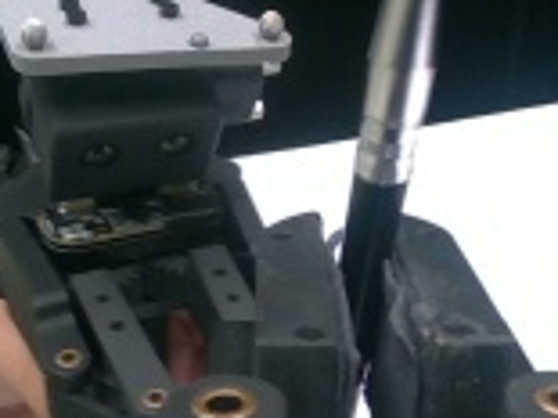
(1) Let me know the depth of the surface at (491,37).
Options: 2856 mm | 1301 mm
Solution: 1301 mm
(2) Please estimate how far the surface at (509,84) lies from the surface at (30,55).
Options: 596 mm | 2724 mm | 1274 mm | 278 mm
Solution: 1274 mm
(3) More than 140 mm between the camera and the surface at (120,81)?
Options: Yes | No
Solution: Yes
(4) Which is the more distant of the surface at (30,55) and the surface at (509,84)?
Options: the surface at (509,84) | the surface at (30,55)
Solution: the surface at (509,84)
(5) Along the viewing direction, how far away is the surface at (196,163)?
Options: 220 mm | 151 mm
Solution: 220 mm
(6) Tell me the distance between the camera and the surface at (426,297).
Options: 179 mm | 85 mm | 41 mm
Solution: 85 mm
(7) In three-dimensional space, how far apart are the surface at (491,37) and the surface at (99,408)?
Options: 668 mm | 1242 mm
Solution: 1242 mm
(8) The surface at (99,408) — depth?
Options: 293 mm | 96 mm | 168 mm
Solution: 168 mm
